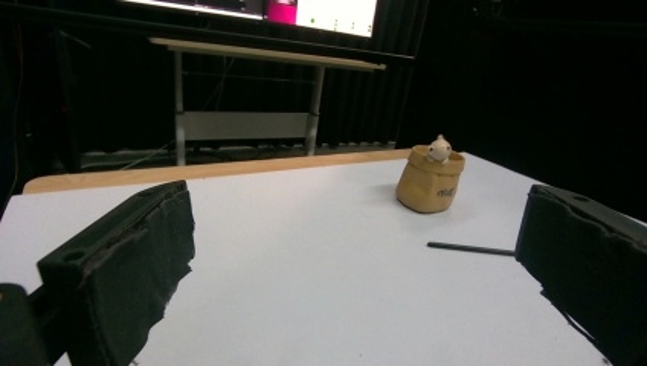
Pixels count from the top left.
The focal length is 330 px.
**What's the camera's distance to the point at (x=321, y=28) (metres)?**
roughly 2.17 meters

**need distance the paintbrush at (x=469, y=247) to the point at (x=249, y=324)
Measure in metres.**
roughly 0.27 meters

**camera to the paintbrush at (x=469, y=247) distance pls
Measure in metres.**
roughly 0.38 meters

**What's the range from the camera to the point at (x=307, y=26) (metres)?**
roughly 2.13 meters

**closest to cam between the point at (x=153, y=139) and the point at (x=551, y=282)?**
the point at (x=551, y=282)

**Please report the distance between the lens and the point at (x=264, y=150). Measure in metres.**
roughly 2.37 meters

